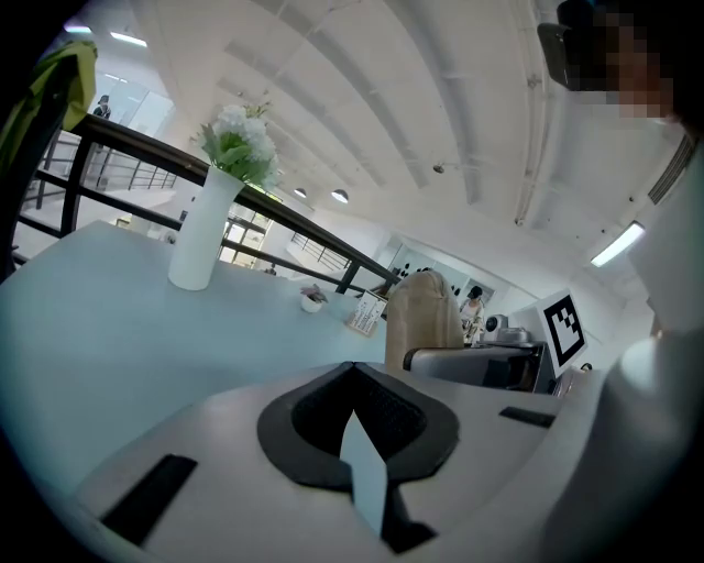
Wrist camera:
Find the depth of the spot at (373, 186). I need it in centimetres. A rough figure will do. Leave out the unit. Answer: 488
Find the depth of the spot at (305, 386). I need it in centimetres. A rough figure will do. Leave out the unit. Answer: 7
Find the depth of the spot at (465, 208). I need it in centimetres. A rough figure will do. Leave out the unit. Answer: 340
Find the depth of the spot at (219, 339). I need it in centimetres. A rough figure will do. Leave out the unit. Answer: 21
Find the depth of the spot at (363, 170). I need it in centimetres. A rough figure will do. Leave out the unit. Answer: 426
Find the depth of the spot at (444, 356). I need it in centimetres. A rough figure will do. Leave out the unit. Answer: 10
